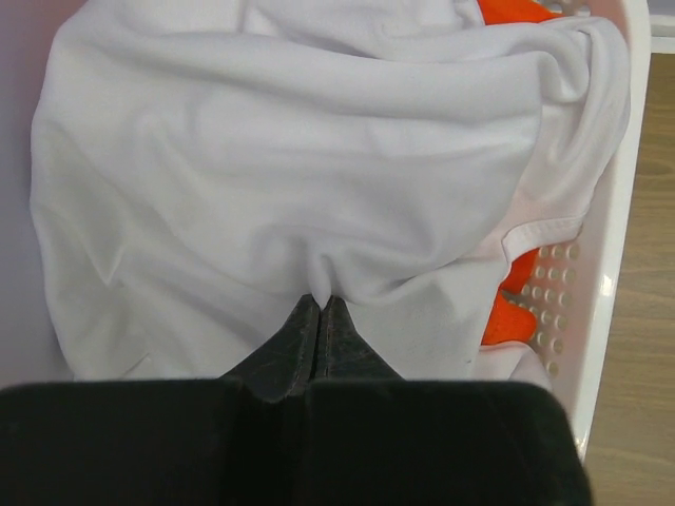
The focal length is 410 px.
the spot at pixel (593, 186) minus the spot at pixel (314, 232) depth:
33mm
the spot at pixel (458, 122) z-depth:
137mm
depth reading for the spot at pixel (426, 103):
131mm
direct distance the spot at pixel (593, 186)–the spot at pixel (314, 232):
128mm
distance between the spot at pixel (426, 103) and the spot at pixel (290, 37):
48mm
